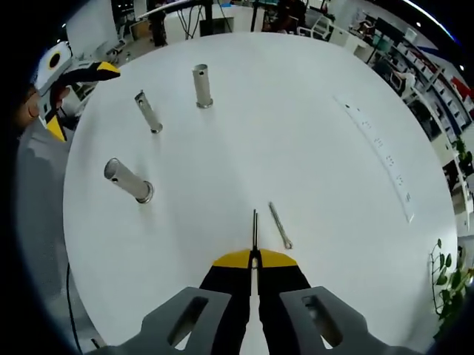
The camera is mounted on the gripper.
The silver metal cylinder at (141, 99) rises 6 cm from the table.
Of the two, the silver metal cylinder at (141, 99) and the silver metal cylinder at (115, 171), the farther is the silver metal cylinder at (141, 99).
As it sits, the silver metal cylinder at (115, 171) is 7 cm tall.
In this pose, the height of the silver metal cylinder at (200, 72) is 6 cm.
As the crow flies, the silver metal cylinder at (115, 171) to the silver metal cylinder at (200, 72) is 15 cm.
